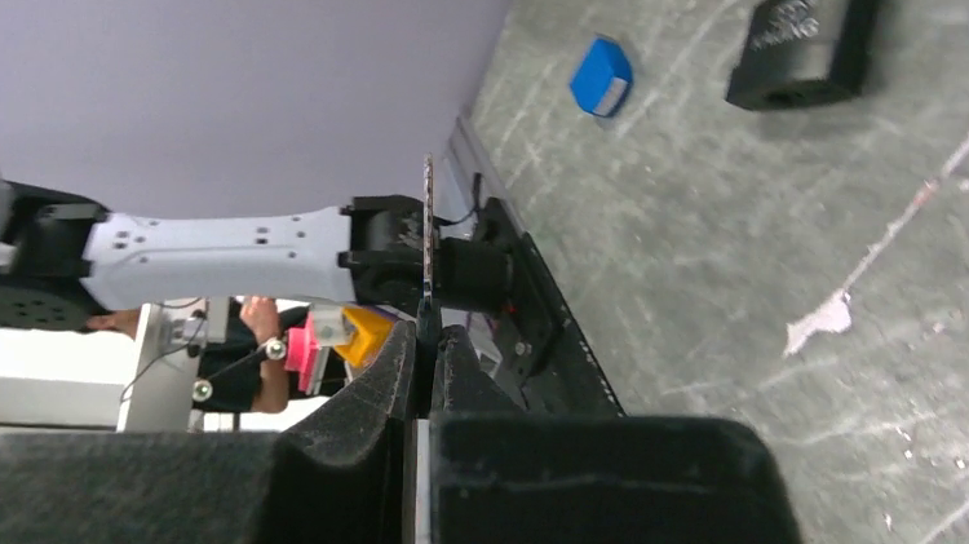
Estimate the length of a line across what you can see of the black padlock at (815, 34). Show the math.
Physical size ≈ 5.0 cm
Endpoints: (751, 23), (869, 45)
Apparent size = √((869 − 751)² + (45 − 23)²) = 120 px
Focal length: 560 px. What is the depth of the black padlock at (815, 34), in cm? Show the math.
Distance from the camera = focal length × physical size / apparent size = 560 × 5.0 / 120 = 23.3 cm
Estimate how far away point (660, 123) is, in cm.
35.3
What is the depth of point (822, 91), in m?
0.23
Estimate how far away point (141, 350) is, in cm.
85.3
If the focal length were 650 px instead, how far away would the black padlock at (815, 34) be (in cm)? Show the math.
Distance from the camera = focal length × physical size / apparent size = 650 × 5.0 / 120 = 27.1 cm
